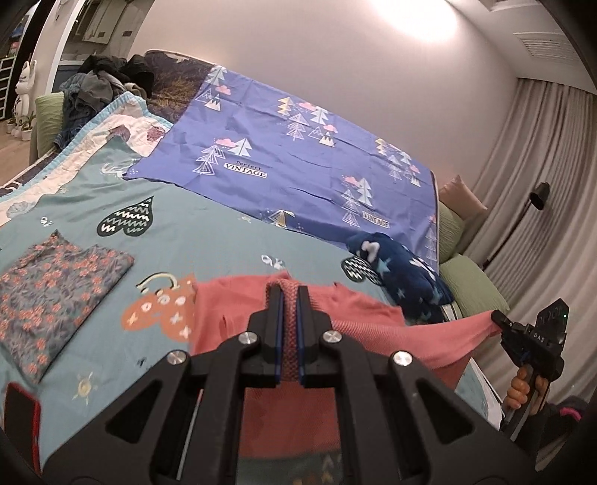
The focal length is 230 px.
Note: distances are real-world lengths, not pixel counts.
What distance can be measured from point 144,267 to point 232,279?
16.9 cm

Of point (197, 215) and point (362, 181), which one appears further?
point (362, 181)

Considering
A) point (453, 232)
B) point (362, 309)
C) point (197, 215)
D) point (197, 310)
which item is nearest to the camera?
point (197, 310)

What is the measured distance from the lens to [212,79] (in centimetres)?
89.3

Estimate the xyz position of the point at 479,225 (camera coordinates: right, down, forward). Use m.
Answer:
(1.368, -0.081, 1.221)

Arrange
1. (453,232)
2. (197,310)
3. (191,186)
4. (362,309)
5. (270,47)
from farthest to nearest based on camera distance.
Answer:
1. (453,232)
2. (270,47)
3. (191,186)
4. (362,309)
5. (197,310)

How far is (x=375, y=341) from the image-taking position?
4.61 inches

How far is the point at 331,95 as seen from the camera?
107.5 centimetres

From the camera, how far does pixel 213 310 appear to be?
274 mm

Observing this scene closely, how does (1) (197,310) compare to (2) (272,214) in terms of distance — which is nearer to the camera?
(1) (197,310)

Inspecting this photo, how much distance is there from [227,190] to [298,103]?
695 millimetres

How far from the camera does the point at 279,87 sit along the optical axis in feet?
3.427

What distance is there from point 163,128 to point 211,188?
43.2 centimetres

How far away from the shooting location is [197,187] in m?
0.659

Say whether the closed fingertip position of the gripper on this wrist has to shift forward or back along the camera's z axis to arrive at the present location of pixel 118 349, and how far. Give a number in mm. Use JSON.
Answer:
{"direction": "forward", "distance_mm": 75}

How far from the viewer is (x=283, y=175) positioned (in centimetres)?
86.1

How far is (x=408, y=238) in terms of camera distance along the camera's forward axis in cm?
100.5

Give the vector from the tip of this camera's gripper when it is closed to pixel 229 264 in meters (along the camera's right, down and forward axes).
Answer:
(-0.105, 0.014, 0.262)

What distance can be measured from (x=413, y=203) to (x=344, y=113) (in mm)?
634

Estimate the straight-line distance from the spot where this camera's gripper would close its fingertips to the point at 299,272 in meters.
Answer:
0.306

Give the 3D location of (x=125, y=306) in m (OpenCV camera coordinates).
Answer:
(-0.247, 0.105, 0.269)

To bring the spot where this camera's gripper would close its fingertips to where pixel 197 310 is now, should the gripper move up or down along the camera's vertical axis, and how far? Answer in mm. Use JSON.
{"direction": "down", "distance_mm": 60}

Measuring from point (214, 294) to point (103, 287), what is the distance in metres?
0.199

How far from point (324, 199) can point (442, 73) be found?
1250 millimetres

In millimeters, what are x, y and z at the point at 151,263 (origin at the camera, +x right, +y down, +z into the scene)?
(-247, 47, 356)

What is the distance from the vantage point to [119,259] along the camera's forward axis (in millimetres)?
325

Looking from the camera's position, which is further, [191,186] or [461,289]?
[461,289]
